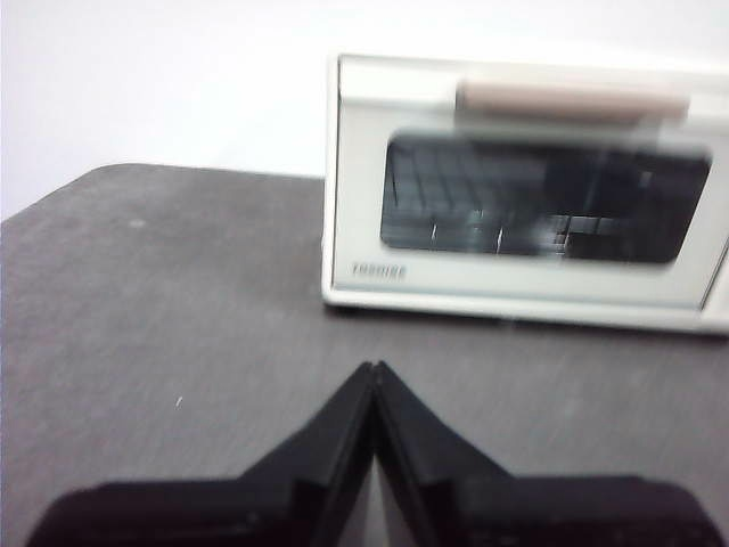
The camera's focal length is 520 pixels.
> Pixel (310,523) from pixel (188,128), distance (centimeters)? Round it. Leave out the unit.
75
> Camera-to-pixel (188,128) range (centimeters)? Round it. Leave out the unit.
73
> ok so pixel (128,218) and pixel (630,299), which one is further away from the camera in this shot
pixel (128,218)
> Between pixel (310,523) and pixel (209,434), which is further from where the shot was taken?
pixel (209,434)
